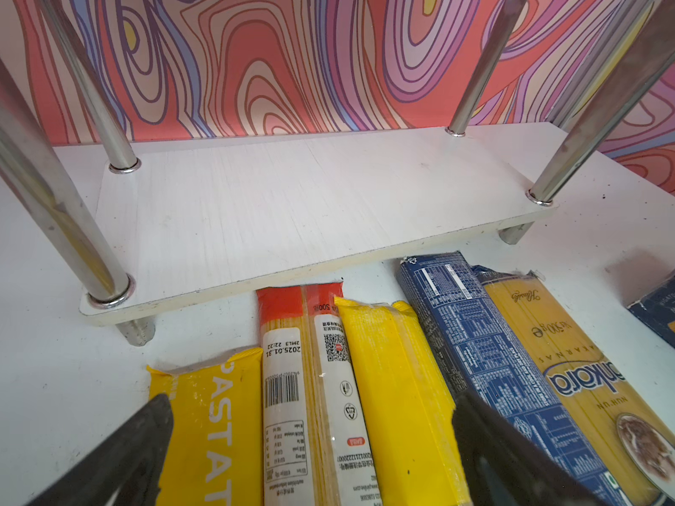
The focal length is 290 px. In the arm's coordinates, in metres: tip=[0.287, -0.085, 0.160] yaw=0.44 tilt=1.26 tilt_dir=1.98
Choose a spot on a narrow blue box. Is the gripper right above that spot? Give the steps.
Narrow blue box: pixel (484, 361)
Going straight down, the gripper lands at: (288, 481)
Offset right in the picture ≈ 0.160 m
Offset up in the picture ≈ 0.074 m
Picture right, in the arm's axes = (cos(yaw), sin(yaw)) = (cos(0.44), sin(0.44)) = (0.905, 0.426)
Picture up, in the arm's axes = (-sin(yaw), cos(yaw)) = (-0.426, 0.905)
Move = offset right * picture right + offset up * picture up = 0.160 * (0.905, 0.426) + 0.074 * (-0.426, 0.905) = (0.113, 0.135) m
Goal = tip + move = (0.287, -0.085) + (0.113, 0.135) = (0.400, 0.050) m
Distance to move = sqrt(0.113^2 + 0.135^2) = 0.176 m
Lined up (within 0.02 m)? 0.176 >= 0.02, so no
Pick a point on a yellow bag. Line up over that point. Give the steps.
Yellow bag: pixel (408, 405)
Going straight down, the gripper lands at: (288, 481)
Offset right in the picture ≈ 0.089 m
Offset up in the picture ≈ 0.044 m
Picture right, in the arm's axes = (cos(yaw), sin(yaw)) = (cos(0.44), sin(0.44)) = (0.905, 0.426)
Picture up, in the arm's axes = (-sin(yaw), cos(yaw)) = (-0.426, 0.905)
Move = offset right * picture right + offset up * picture up = 0.089 * (0.905, 0.426) + 0.044 * (-0.426, 0.905) = (0.062, 0.078) m
Goal = tip + move = (0.287, -0.085) + (0.062, 0.078) = (0.349, -0.007) m
Distance to move = sqrt(0.062^2 + 0.078^2) = 0.100 m
Lined up before the move (within 0.02 m)? 0.100 >= 0.02, so no
